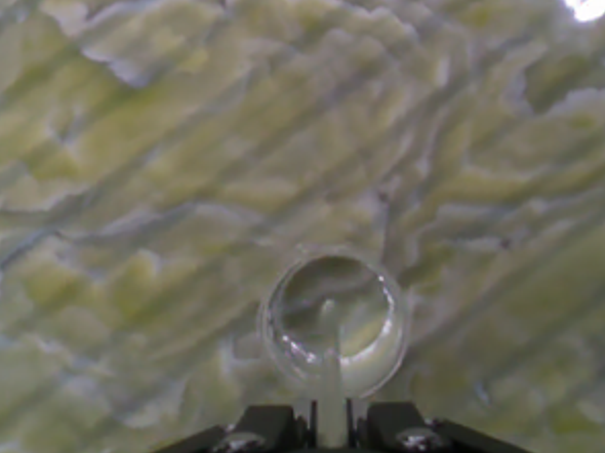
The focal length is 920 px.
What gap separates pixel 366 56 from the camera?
22.32 inches

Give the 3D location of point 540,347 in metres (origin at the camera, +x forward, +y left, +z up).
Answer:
(0.574, -0.147, -0.075)

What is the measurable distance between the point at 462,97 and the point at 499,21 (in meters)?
0.052

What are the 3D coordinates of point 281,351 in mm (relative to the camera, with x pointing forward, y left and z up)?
(564, 12, -75)

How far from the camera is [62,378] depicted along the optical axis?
585mm

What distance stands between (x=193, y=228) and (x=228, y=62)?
0.105m

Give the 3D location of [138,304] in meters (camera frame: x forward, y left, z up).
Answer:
(0.581, 0.101, -0.047)

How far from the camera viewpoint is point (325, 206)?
1.880ft

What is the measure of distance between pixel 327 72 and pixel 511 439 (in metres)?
0.254

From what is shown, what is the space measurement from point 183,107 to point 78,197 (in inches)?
3.33

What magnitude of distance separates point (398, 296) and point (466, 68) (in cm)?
14.7

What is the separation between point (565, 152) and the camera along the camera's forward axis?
0.566m

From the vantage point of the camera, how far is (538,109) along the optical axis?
565 mm

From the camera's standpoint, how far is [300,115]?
1.871ft

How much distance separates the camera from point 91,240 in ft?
1.900

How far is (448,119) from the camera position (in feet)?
1.862

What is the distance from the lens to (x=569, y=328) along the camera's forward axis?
572 millimetres

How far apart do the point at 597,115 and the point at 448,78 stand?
0.096 m
